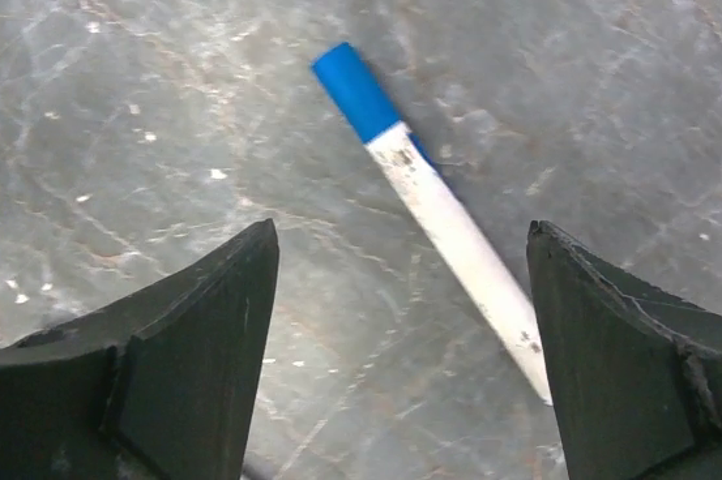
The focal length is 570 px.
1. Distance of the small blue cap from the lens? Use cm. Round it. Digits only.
18
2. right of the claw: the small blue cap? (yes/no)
No.
